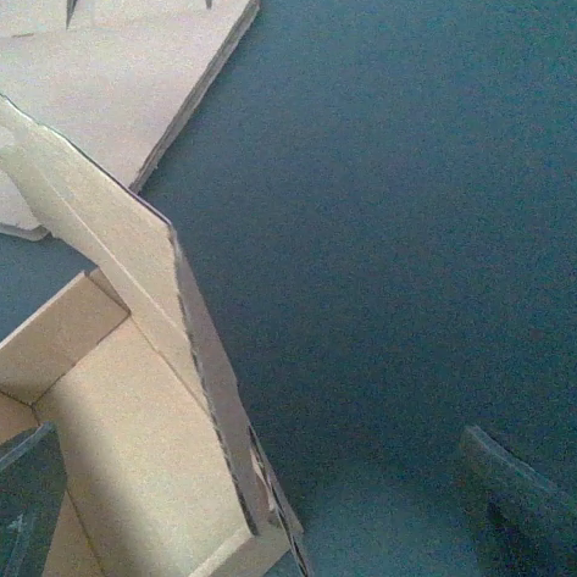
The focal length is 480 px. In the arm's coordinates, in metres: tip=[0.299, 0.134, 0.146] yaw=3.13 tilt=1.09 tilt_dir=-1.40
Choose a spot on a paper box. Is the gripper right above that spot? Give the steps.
Paper box: at (173, 490)
Going straight down, the gripper lands at: (365, 541)
Gap right in the image ~ -0.095 m
Gap up in the image ~ 0.026 m
Image right, in the arm's axes = (cos(yaw), sin(yaw)) = (cos(3.13), sin(3.13)) = (-1.000, 0.012)
Image up, in the arm's axes = (-sin(yaw), cos(yaw)) = (-0.012, -1.000)
Move = gap right * image right + gap up * image up = -0.095 * (-1.000, 0.012) + 0.026 * (-0.012, -1.000) = (0.095, -0.027) m
New position = tip + move = (0.299, 0.134) + (0.095, -0.027) = (0.394, 0.107) m
Length of the move = sqrt(0.095**2 + (-0.027)**2) = 0.099 m
Lined up (within 0.02 m)? 0.099 >= 0.02, so no
